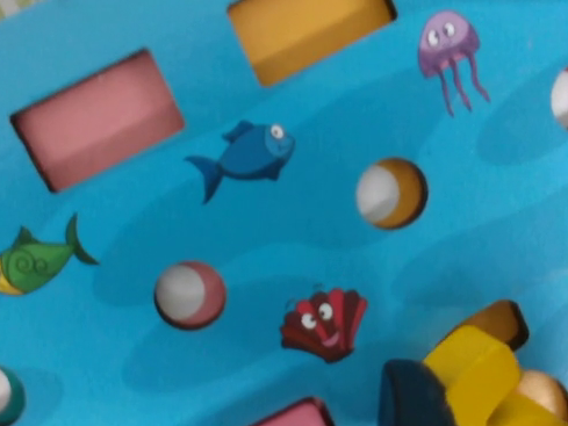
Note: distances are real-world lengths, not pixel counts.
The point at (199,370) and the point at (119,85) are 50 mm apart.
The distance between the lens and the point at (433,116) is 120 mm.
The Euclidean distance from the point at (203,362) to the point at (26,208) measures 39 mm.
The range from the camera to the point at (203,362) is 121 mm.
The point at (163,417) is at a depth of 122 mm.
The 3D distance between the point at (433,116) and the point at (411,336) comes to 38 mm.
